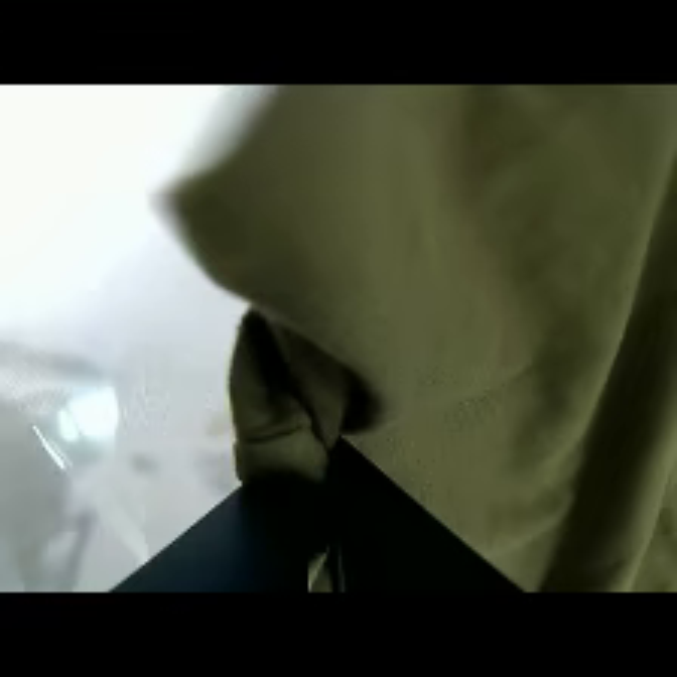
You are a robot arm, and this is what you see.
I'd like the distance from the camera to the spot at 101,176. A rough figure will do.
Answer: 21 centimetres
